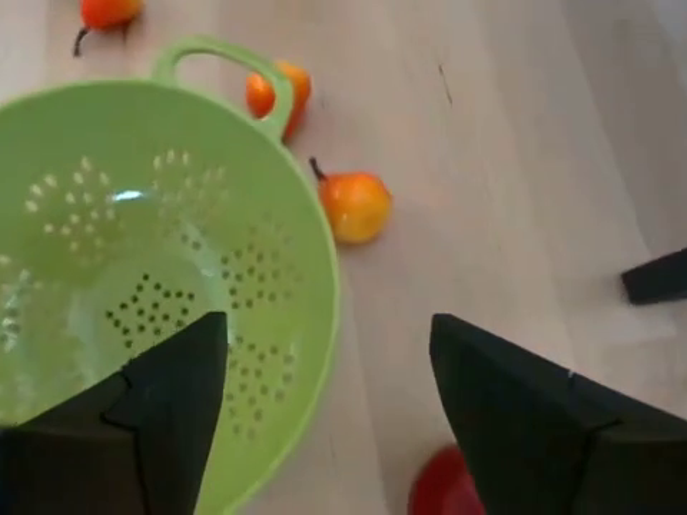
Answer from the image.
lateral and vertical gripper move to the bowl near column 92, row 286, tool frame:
Left by 4 inches / down by 1 inch
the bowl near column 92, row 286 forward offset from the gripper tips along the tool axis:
3 inches
